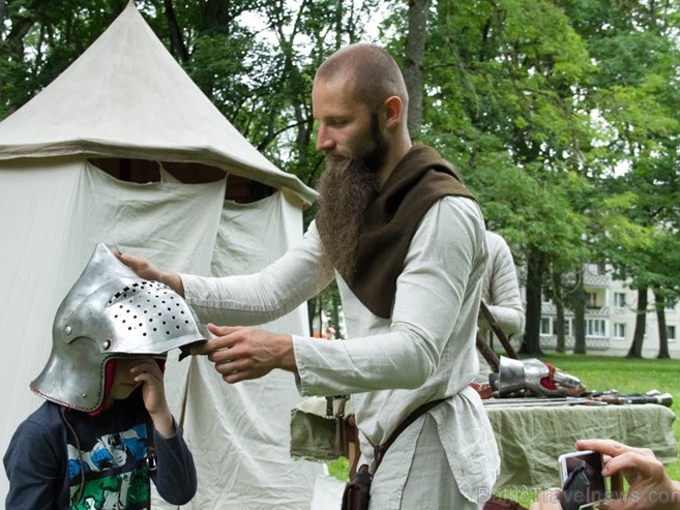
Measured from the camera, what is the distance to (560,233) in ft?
46.8

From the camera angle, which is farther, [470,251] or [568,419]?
[568,419]

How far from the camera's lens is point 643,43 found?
2139 centimetres

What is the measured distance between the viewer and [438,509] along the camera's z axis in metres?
2.16

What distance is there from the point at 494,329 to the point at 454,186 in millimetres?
2156

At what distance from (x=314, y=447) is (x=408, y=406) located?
152 centimetres

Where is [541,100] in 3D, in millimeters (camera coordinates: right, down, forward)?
(3033, -2318, 14332)

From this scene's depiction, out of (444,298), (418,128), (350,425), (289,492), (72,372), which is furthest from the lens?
(418,128)

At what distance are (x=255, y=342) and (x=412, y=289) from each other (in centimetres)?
37

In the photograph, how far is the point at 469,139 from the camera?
14.8 metres

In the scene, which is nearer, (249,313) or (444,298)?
(444,298)

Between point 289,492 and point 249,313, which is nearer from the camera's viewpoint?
point 249,313

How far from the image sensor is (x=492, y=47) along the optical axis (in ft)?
60.9

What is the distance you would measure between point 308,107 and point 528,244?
4603 millimetres

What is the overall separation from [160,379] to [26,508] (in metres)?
0.46

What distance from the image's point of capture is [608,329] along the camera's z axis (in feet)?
206

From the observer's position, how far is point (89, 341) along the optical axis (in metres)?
2.34

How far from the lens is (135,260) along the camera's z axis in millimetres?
2438

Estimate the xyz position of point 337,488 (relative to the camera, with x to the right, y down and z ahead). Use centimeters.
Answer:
(-1, 163, 661)

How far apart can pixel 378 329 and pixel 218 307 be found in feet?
1.52

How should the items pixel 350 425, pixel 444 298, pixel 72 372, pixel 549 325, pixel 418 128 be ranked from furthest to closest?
pixel 549 325
pixel 418 128
pixel 350 425
pixel 72 372
pixel 444 298

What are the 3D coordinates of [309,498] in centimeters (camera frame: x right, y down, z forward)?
(-20, 162, 632)

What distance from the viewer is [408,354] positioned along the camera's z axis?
74.8 inches
